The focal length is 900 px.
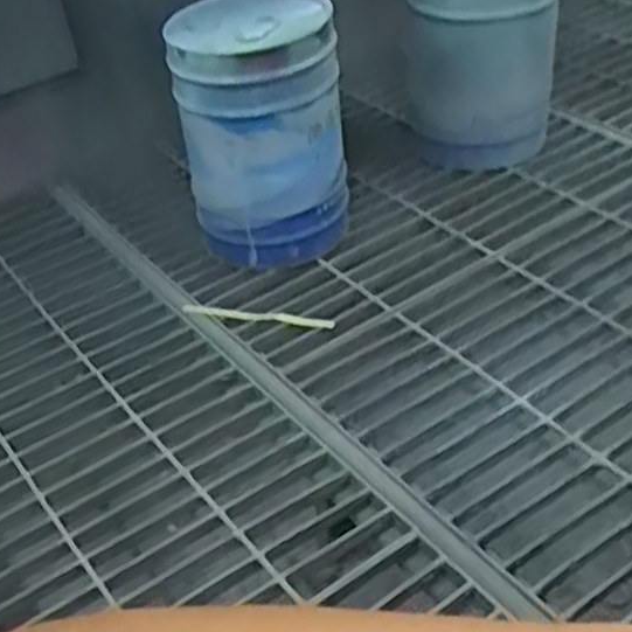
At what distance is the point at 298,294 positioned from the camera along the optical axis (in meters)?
1.46

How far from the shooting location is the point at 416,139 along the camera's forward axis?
1.71 meters

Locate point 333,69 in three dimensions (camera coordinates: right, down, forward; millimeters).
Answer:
(26, -382, 1440)

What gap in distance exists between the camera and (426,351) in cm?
134.5

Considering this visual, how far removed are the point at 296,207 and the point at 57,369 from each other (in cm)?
47.4

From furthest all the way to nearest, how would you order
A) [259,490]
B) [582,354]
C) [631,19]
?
[631,19] > [582,354] > [259,490]

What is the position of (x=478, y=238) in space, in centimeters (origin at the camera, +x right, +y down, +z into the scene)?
(27.4, -12.9, 156.2)

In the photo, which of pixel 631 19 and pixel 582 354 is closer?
pixel 582 354

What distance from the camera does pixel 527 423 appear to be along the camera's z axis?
1219 millimetres

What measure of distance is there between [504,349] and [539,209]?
0.34 m

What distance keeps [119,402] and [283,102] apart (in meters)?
0.53

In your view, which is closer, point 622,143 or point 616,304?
point 616,304

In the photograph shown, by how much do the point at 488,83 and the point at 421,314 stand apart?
46.1 cm

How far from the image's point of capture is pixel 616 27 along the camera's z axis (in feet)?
7.08

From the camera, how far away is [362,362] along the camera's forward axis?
134.5cm

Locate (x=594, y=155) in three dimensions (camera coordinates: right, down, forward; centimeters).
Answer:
(50.4, -28.8, 170.1)

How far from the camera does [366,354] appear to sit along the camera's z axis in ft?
4.46

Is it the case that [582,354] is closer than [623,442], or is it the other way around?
[623,442]

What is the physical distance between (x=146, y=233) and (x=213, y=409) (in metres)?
0.51

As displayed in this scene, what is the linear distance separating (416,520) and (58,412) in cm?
53.6

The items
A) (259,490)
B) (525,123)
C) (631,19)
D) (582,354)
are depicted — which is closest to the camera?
(259,490)

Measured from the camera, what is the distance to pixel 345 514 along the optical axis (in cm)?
112.0

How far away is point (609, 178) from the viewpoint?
1.65m
